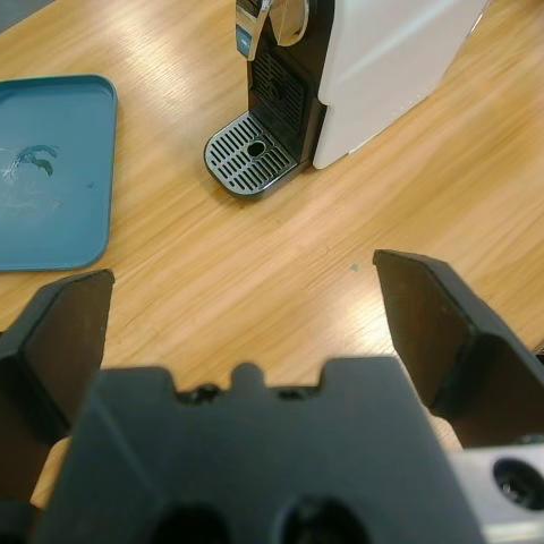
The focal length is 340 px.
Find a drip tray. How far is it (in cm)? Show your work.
Position in the image: (247, 159)
Edge pixels: (222, 182), (273, 137)
Apparent span = √((273 - 222)² + (182 - 137)²) = 68 px
Actual span ≈ 7.3 cm
Distance = focal length × actual span / apparent span = 340 × 7.3 / 68 = 36.5 cm
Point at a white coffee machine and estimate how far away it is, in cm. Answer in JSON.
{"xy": [340, 67], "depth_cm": 23.4}
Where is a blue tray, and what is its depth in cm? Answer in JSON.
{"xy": [35, 184], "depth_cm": 37.4}
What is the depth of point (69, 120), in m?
0.391
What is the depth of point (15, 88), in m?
0.400
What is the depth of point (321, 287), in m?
0.341
